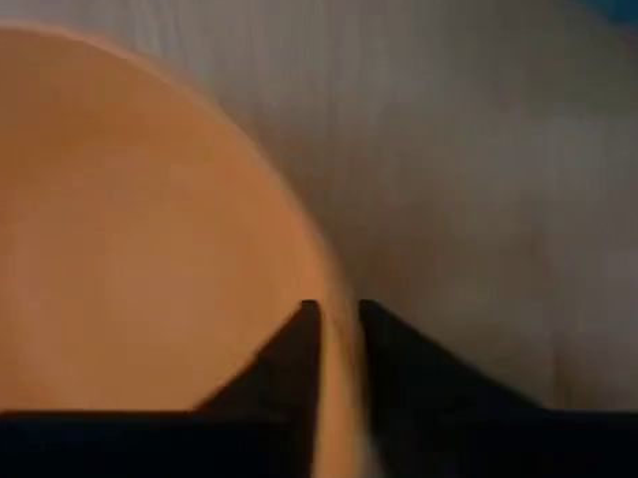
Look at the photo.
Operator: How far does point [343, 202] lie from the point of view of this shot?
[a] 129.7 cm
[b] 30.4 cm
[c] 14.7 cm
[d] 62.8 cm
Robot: [c]
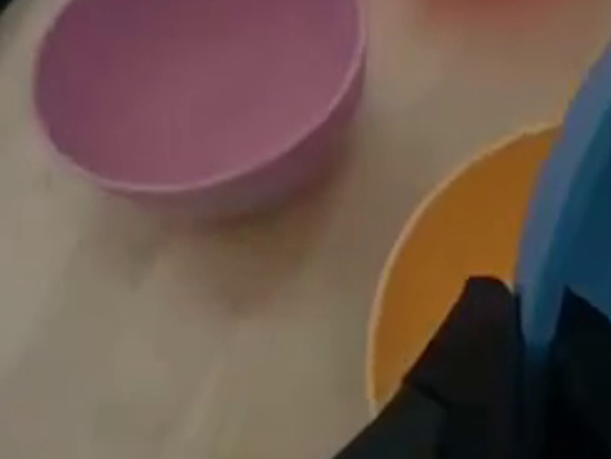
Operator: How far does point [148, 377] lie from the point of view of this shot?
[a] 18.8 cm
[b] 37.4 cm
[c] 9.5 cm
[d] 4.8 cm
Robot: [b]
